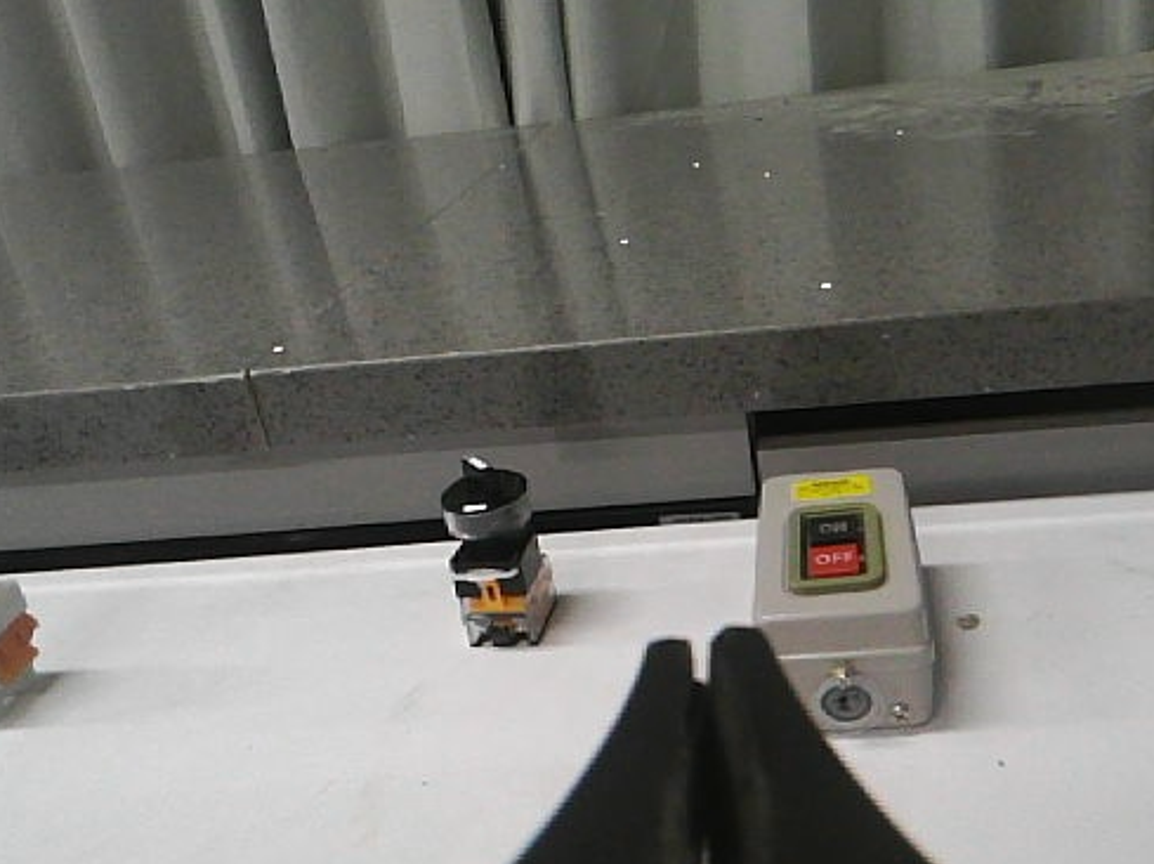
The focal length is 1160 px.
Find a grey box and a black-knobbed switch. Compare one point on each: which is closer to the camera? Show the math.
Grey box: at (843, 600), depth ≈ 38.1 cm
Black-knobbed switch: at (492, 555), depth ≈ 45.1 cm
Comparison: 38.1 < 45.1
Answer: grey box
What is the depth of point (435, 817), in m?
0.386
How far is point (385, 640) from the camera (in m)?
0.485
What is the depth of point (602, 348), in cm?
50.4
